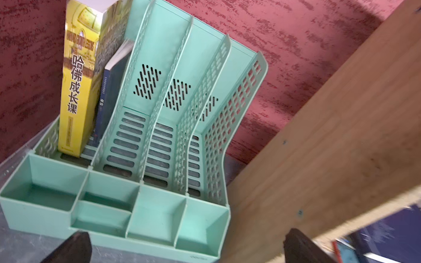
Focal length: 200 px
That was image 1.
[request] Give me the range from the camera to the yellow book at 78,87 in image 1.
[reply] 271 millimetres
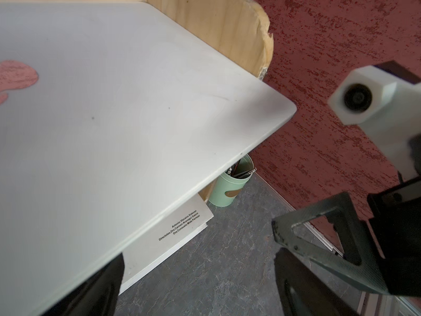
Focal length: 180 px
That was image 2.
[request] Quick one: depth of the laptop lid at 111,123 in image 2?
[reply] 113 millimetres
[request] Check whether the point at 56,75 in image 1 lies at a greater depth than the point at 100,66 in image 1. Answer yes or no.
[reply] yes
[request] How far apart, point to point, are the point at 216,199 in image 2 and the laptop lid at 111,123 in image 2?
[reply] 466 millimetres
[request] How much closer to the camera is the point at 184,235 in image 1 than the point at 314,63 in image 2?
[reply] 91 millimetres
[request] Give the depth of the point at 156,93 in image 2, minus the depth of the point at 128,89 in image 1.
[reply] -346 millimetres
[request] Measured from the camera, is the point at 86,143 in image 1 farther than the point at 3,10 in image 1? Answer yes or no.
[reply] yes
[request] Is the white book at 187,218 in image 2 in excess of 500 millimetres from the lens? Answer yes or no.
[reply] no
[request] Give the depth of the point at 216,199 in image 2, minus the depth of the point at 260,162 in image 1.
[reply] 139 millimetres
